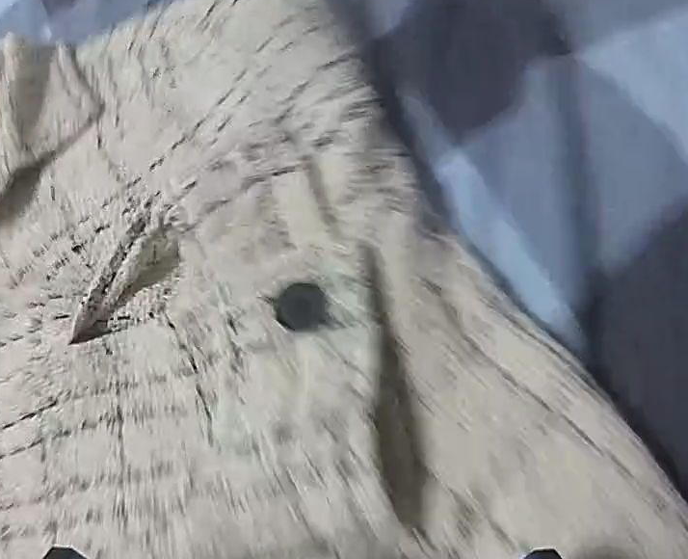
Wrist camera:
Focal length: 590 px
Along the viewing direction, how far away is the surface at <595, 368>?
6.7 in.
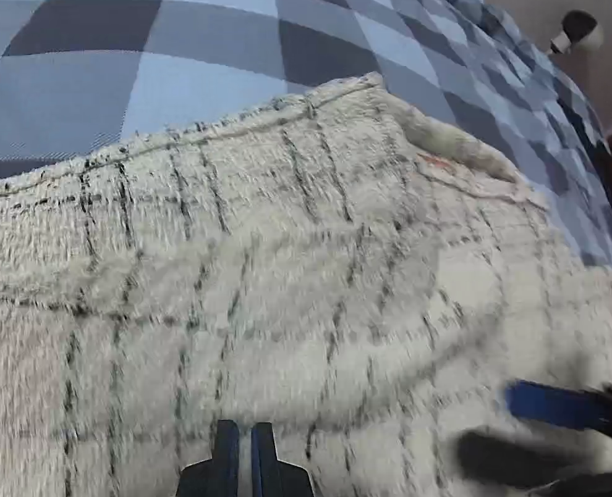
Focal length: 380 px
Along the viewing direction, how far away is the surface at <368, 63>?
10.5 in.
